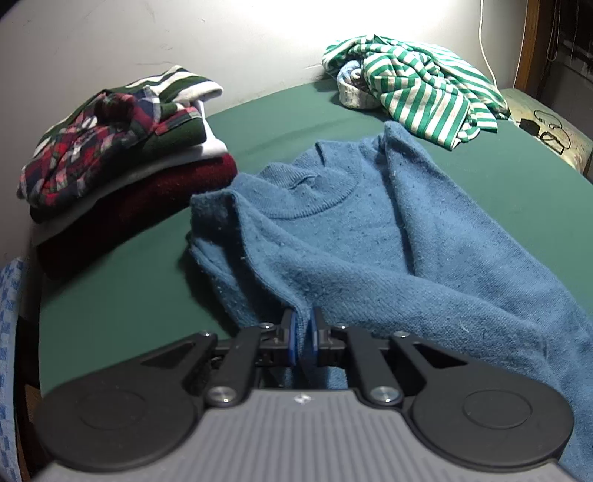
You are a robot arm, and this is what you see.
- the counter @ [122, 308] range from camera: 21.1 cm.
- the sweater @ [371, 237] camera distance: 23.1 cm.
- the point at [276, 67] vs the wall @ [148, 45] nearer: The wall @ [148, 45].
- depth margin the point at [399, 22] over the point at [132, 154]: 26.2 cm.
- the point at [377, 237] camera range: 23.0 cm.
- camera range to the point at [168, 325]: 19.9 cm.
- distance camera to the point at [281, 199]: 26.5 cm.
